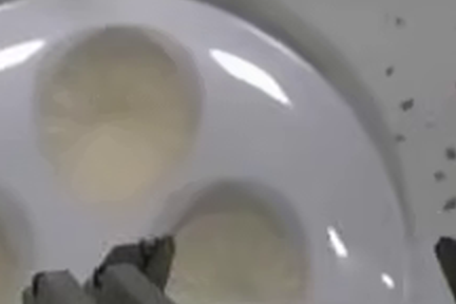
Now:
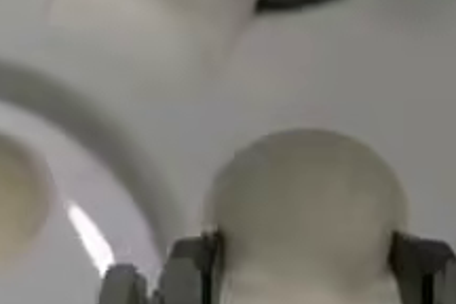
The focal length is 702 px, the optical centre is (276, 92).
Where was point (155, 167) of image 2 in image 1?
[296, 20]
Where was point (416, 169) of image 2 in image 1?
out of view
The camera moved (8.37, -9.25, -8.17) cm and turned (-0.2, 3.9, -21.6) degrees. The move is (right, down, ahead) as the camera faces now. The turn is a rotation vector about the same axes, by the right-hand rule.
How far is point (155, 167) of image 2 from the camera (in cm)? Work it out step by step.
Match in image 1: (296, 20)
Lens distortion: small
Without the rotation = (296, 20) rotated by (0.2, -3.9, 21.6) degrees = (275, 21)
Disparity in y = 21 − 167 = -146 px
Pixels from centre = 21 − 92 = -71 px
Depth = (focal length × move down − pixels from centre × move ahead) ÷ disparity = (702 × (-9.25) − (-71) × (-8.17)) ÷ (-146) = (-6493.5 − 580.07) ÷ (-146) = -7073.57 ÷ (-146) = 48.4 cm
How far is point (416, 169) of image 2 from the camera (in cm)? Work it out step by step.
Match in image 1: out of view, so can't triangulate
Estimated depth ≈ 54.2 cm
